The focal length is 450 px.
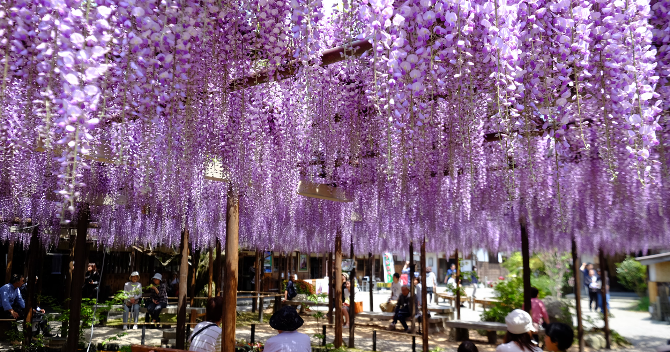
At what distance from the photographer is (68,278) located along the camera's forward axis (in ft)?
26.3

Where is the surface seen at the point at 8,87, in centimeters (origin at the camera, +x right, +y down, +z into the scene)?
(-153, -41, 208)

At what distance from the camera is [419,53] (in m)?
1.97

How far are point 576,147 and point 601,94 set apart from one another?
134 inches

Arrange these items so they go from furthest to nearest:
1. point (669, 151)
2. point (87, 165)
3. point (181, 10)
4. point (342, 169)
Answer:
point (342, 169), point (669, 151), point (181, 10), point (87, 165)

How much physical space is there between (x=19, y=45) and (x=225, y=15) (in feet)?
3.01

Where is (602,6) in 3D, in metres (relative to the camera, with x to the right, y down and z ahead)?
(1.22, -0.77, 2.03)

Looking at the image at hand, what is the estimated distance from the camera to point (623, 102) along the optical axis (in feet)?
6.59

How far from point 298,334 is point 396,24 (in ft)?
8.11

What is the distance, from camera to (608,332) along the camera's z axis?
8.48m

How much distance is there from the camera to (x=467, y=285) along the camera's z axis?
89.1 feet

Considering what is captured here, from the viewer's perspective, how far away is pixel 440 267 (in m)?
30.8

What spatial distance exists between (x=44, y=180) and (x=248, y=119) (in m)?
3.98

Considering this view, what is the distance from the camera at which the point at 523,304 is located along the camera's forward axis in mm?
7141

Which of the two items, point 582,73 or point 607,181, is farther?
point 607,181

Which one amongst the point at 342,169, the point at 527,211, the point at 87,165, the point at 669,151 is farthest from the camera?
the point at 527,211

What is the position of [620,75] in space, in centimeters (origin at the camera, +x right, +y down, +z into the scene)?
(128, -45, 201)

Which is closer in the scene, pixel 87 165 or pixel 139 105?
pixel 87 165

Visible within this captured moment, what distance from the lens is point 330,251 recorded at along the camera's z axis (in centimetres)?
917

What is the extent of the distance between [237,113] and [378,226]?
6.63 m

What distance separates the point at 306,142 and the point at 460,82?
2.28 meters

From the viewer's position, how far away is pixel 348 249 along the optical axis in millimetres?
16203
